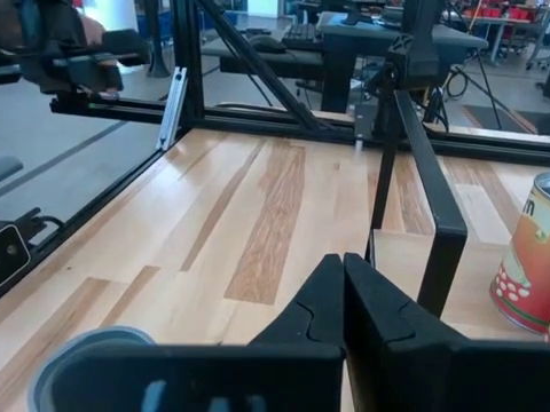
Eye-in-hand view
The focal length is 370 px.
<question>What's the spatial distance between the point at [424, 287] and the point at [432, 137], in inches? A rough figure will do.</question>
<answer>24 inches</answer>
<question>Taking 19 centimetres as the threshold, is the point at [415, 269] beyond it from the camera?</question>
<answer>yes</answer>
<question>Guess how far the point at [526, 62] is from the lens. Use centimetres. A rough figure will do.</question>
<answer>470 centimetres</answer>
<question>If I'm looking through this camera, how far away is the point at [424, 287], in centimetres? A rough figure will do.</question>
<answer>14 centimetres</answer>
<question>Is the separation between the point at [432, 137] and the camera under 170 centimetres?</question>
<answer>yes</answer>
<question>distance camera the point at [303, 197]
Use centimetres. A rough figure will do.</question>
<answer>51 centimetres</answer>
